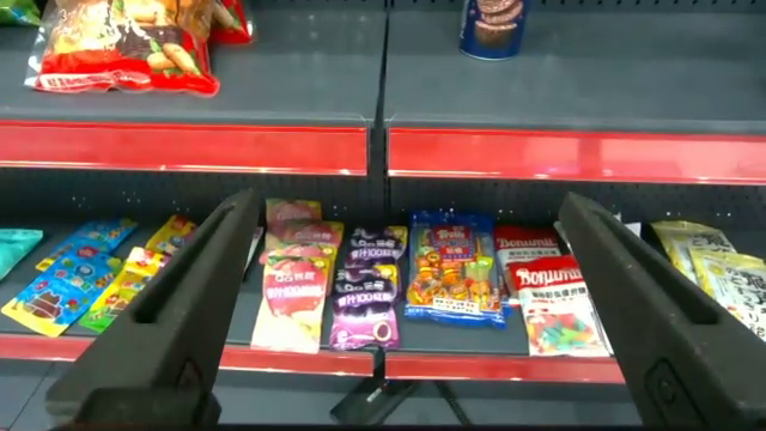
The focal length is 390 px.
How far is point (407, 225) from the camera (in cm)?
75.3
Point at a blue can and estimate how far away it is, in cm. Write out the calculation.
Location: (498, 31)
Edges: (461, 29), (523, 29)
Apparent size = 523 − 461 = 62 px
Actual size ≈ 6.2 cm
Distance from the camera = focal length × actual size / apparent size = 390 × 6.2 / 62 = 39.0 cm
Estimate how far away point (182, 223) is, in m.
0.79
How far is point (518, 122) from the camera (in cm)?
31.0
